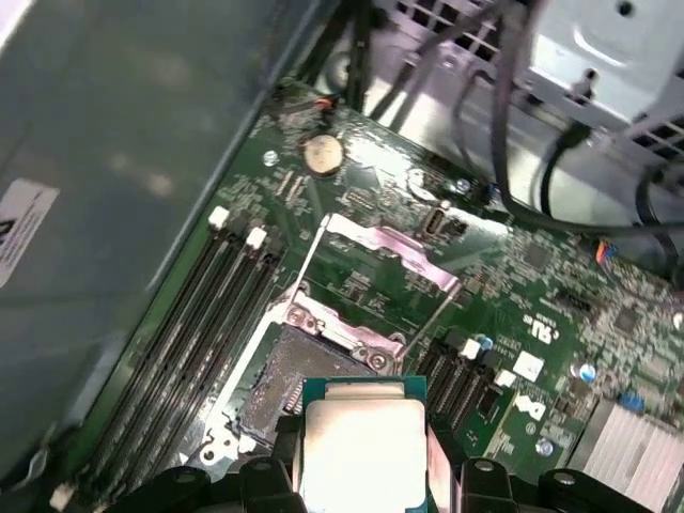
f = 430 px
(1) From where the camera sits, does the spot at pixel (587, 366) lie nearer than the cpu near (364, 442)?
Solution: no
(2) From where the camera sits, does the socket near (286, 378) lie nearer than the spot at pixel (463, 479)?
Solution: no
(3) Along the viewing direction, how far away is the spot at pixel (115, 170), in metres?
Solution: 0.134 m
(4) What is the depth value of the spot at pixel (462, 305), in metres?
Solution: 0.219 m
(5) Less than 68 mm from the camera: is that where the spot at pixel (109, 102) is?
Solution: no
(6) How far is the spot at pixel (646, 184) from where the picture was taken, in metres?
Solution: 0.212 m
